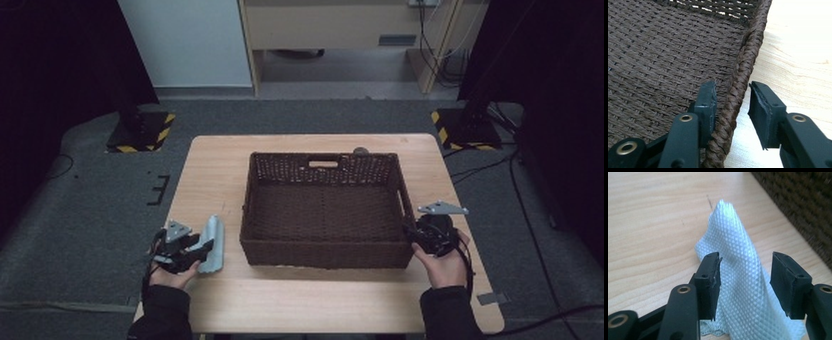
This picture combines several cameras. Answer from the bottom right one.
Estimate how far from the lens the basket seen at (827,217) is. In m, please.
0.147 meters
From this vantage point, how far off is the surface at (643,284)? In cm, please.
16.0 centimeters
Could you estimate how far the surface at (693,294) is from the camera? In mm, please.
66 millimeters
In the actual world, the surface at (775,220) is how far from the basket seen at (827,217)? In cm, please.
6.1 centimeters
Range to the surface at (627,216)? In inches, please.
8.3 inches
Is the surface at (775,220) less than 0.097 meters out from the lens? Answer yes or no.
no
